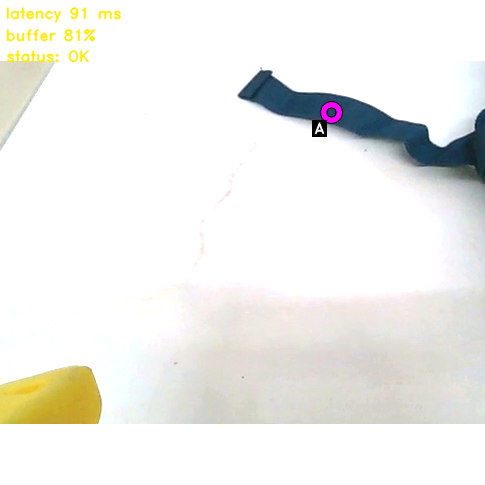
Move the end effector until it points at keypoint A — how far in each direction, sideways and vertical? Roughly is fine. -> 2 cm right, 3 cm up
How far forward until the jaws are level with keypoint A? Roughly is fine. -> 19 cm
